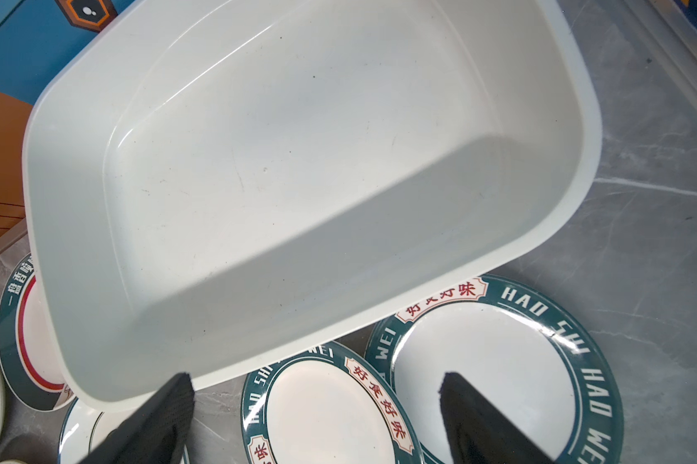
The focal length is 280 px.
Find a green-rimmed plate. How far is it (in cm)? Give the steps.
Position in the image: (26, 350)
Edges: (7, 281), (46, 411)
Apparent span = √((46 - 7)² + (411 - 281)²) = 136 px
Physical span ≈ 18.0 cm
Distance = focal length · physical span / apparent span = 280 · 18.0 / 136 = 37.1 cm
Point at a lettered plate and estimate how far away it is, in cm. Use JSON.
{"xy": [326, 425], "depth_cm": 26.4}
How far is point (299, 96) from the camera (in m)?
0.302
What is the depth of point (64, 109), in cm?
30.9
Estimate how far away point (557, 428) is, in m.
0.216
